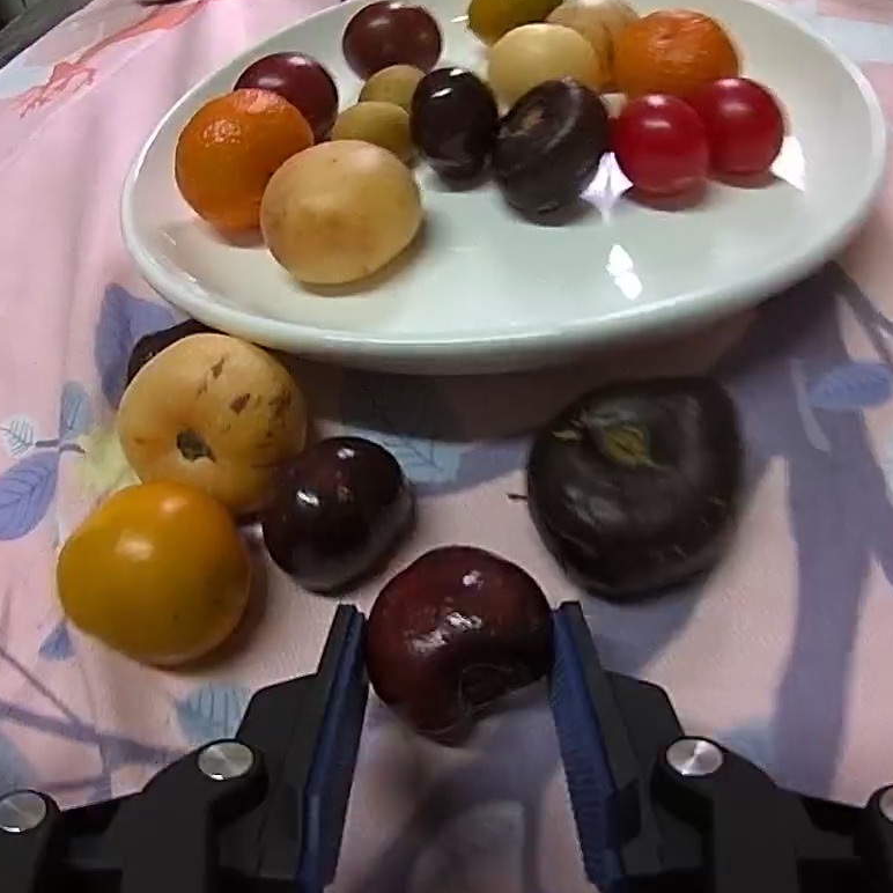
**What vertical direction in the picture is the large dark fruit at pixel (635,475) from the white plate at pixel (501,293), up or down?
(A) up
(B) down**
(B) down

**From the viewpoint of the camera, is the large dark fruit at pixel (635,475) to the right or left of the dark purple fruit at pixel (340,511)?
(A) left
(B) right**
(B) right

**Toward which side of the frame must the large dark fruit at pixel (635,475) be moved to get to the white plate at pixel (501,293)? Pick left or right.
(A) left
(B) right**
(A) left

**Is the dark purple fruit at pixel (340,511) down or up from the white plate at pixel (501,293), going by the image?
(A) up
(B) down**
(B) down

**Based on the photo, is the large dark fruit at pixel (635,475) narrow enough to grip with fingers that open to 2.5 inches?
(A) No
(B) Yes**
(B) Yes

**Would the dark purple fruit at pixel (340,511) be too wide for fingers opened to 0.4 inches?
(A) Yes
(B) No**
(A) Yes

